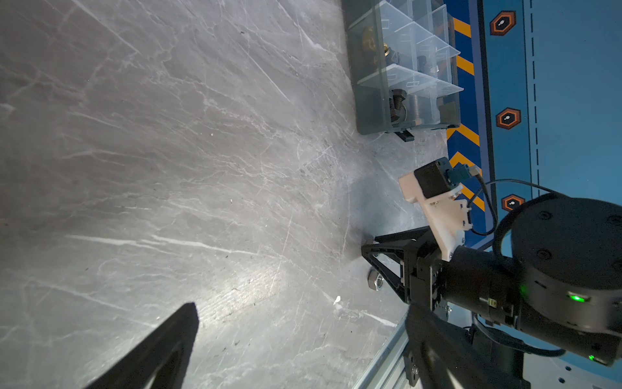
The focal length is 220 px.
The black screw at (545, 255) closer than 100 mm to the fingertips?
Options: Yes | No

No

